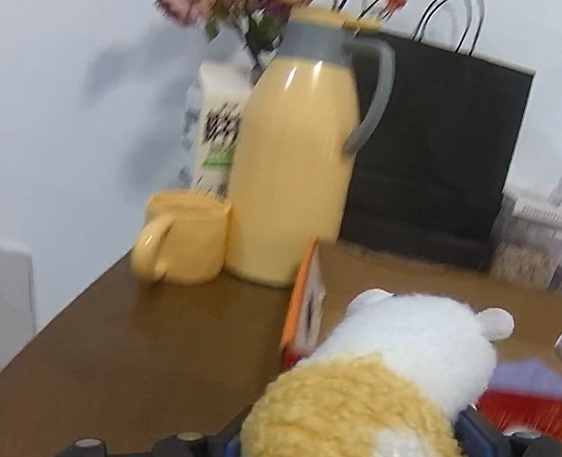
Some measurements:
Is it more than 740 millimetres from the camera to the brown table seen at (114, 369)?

No

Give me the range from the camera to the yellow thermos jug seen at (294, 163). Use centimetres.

49.2

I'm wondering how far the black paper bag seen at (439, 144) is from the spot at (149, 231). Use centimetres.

39.6

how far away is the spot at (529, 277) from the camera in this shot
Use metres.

0.610

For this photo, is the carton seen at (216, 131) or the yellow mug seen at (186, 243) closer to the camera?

yellow mug

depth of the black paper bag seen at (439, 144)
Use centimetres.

60.9

